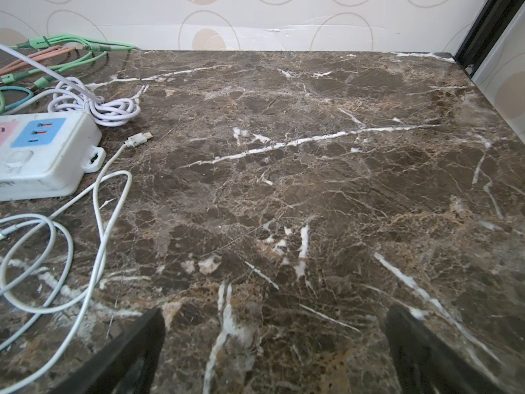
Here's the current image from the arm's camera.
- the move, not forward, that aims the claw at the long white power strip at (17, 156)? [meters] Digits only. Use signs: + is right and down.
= [-0.210, -0.028]
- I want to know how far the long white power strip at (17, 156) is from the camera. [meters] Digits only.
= 0.183
